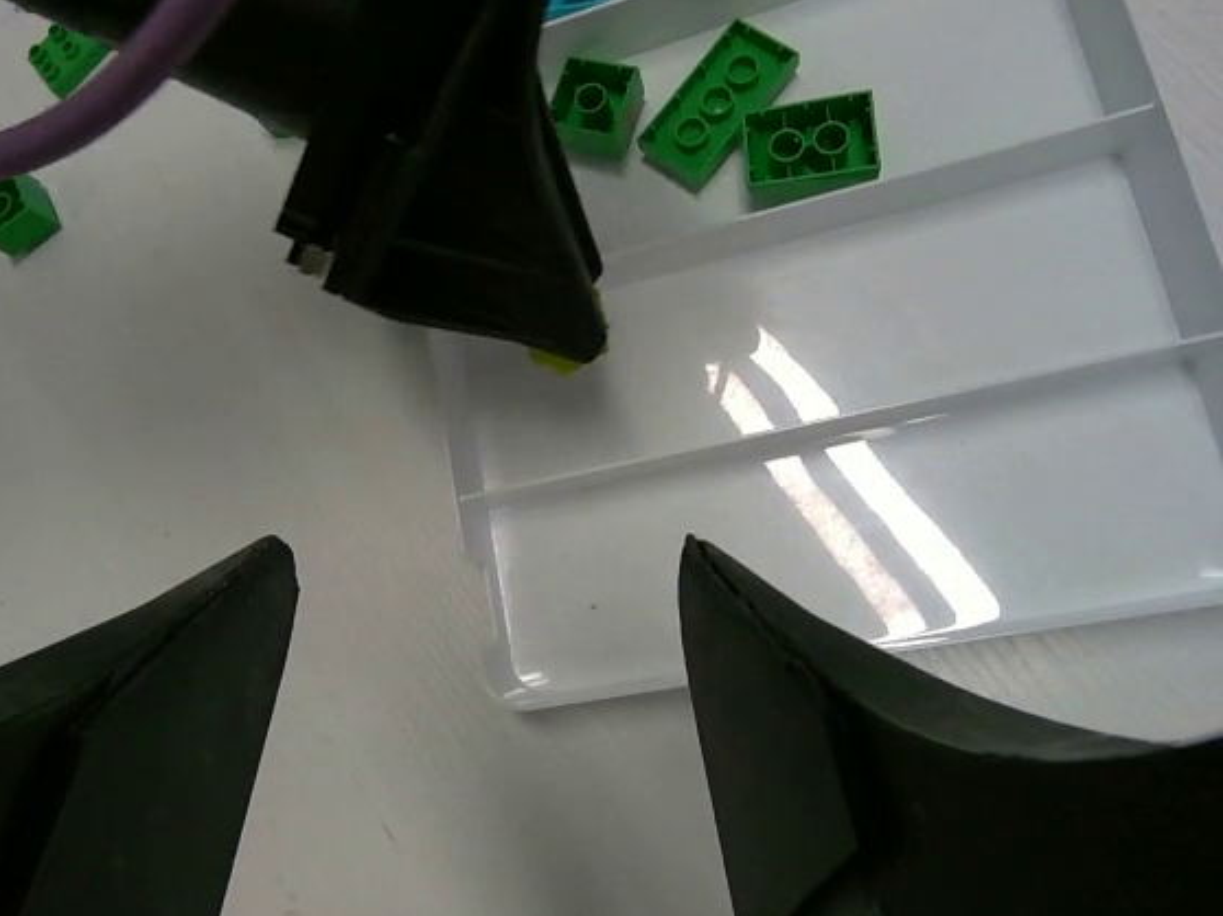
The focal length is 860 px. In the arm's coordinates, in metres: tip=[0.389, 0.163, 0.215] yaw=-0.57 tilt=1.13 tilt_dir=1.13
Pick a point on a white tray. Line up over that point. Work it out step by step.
White tray: pixel (928, 391)
Where the gripper would land: (637, 614)
Offset right in the image ≈ 0.110 m
Offset up in the image ≈ 0.080 m
Image right, in the arm's axes = (cos(yaw), sin(yaw)) = (cos(-0.57), sin(-0.57)) = (0.842, -0.540)
Image up, in the arm's axes = (-sin(yaw), cos(yaw)) = (0.540, 0.842)
Move = offset right × image right + offset up × image up = 0.110 × (0.842, -0.540) + 0.080 × (0.540, 0.842) = (0.136, 0.008) m
Goal = tip + move = (0.389, 0.163) + (0.136, 0.008) = (0.525, 0.171) m
Distance to move = √(0.136² + 0.008²) = 0.136 m
Lined up before moving (within 0.02 m)? 0.136 ≥ 0.02, so no
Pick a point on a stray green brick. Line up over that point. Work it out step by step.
Stray green brick: pixel (748, 66)
Where the gripper would land: (637, 614)
Offset right in the image ≈ 0.053 m
Offset up in the image ≈ 0.218 m
Image right, in the arm's axes = (cos(yaw), sin(yaw)) = (cos(-0.57), sin(-0.57)) = (0.842, -0.540)
Image up, in the arm's axes = (-sin(yaw), cos(yaw)) = (0.540, 0.842)
Move = offset right × image right + offset up × image up = 0.053 × (0.842, -0.540) + 0.218 × (0.540, 0.842) = (0.162, 0.155) m
Goal = tip + move = (0.389, 0.163) + (0.162, 0.155) = (0.551, 0.318) m
Distance to move = √(0.162² + 0.155²) = 0.224 m
Lined up before moving (within 0.02 m)? 0.224 ≥ 0.02, so no
